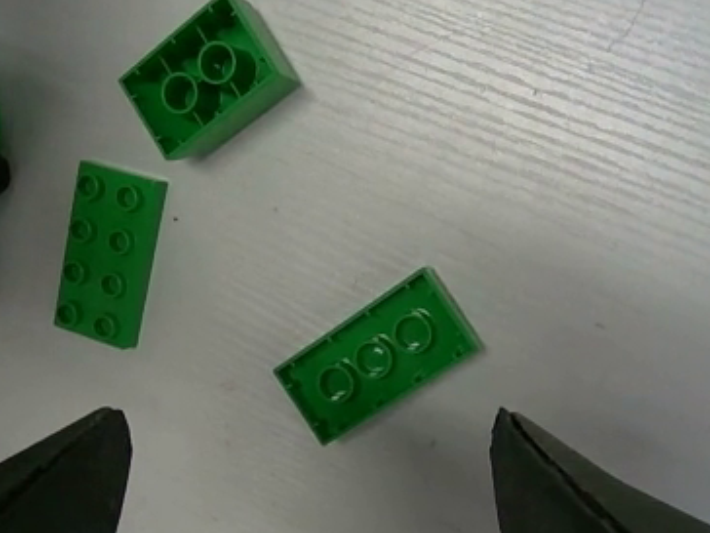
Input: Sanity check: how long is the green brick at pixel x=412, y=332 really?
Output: approximately 2.6 inches
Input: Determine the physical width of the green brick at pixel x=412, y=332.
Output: approximately 1.2 inches
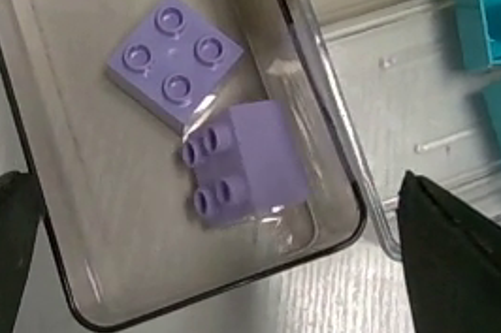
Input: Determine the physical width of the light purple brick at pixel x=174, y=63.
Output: approximately 1.2 inches
